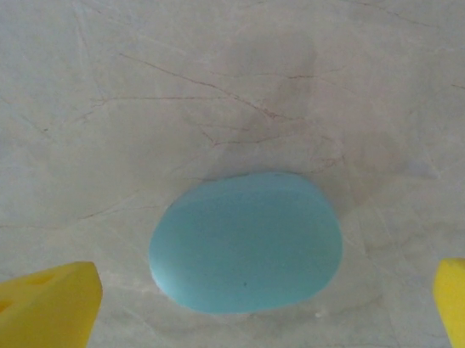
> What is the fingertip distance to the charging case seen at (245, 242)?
1.3 cm.
